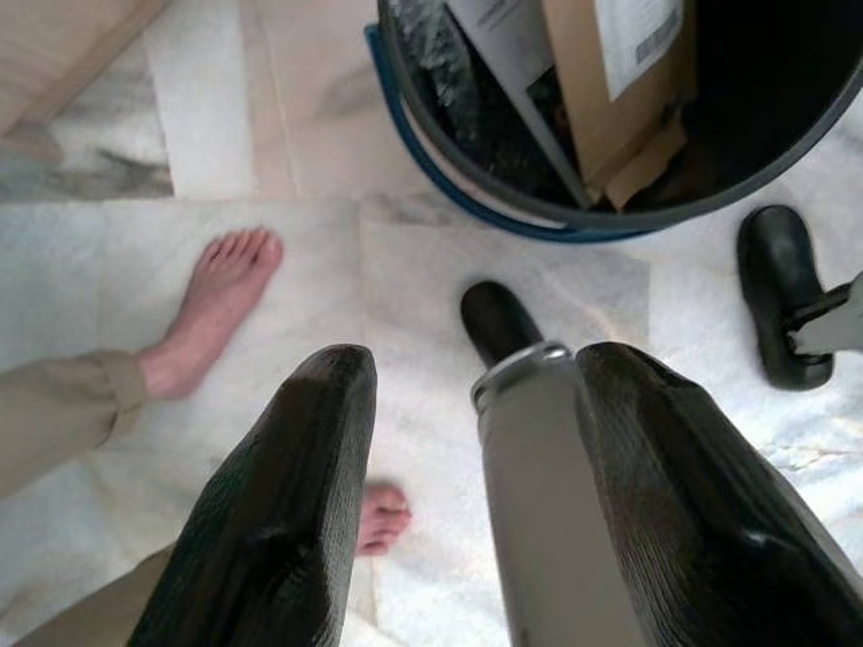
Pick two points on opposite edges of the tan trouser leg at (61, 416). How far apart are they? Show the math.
Physical size ~ 9.4 cm
Edges: (33, 364), (81, 452)
Size in the image = sqrt((81 - 33)**2 + (452 - 364)**2) = 100 px
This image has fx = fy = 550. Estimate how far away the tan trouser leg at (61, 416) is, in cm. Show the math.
Distance from the camera = focal length * physical size / size in the image = 550 * 9.4 / 100 = 51.7 cm
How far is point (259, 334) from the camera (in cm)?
67.8
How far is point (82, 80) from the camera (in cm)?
63.4
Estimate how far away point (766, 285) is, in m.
0.579
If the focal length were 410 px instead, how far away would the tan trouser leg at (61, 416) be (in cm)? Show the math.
Distance from the camera = focal length * physical size / size in the image = 410 * 9.4 / 100 = 38.5 cm
